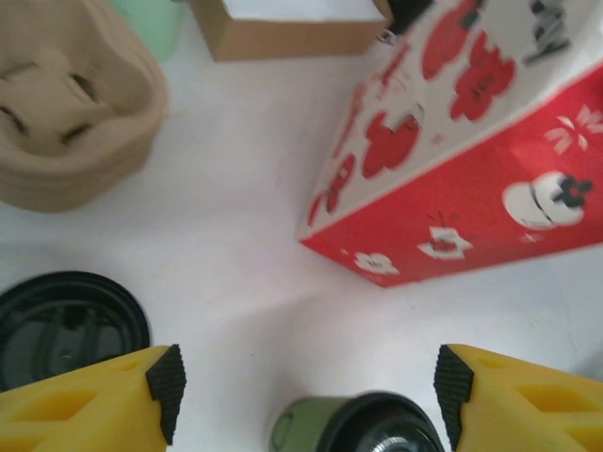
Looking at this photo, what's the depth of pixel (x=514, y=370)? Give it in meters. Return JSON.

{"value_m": 0.074}

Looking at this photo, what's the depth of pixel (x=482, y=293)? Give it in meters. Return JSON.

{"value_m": 0.437}

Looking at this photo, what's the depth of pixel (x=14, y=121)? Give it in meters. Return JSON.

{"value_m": 0.209}

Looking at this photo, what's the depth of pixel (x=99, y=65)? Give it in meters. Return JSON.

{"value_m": 0.225}

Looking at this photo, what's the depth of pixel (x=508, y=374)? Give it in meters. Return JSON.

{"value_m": 0.072}

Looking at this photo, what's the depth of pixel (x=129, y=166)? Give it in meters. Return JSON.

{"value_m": 0.234}

